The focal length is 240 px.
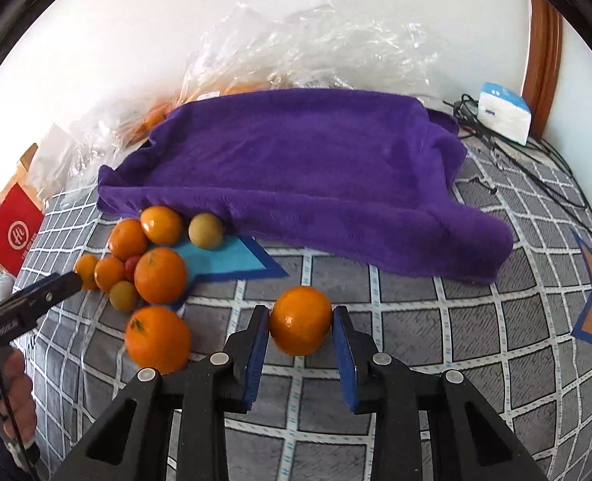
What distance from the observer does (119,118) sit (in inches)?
12.18

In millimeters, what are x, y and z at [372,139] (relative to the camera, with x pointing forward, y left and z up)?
(229, -78, 105)

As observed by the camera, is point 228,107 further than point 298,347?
Yes

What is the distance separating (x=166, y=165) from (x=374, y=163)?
0.237m

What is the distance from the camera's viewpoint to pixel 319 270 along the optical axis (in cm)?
15.4

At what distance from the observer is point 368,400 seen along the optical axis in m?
0.059

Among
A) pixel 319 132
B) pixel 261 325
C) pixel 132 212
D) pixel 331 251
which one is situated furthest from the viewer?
pixel 319 132

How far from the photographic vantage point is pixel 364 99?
0.815 ft

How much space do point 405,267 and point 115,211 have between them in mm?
287

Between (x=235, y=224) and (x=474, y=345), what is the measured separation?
6.98 inches

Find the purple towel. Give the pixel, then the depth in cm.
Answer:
(296,166), 21.6 cm

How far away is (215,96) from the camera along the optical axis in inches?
12.00

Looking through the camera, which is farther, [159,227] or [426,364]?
[159,227]

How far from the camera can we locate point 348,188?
0.189 meters

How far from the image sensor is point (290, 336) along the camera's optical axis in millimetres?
100

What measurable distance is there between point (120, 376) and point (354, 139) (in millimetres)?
293

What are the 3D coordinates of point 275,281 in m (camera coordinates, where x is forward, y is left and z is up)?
(0.154, 0.013, -0.026)

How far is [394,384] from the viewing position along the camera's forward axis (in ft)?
0.192
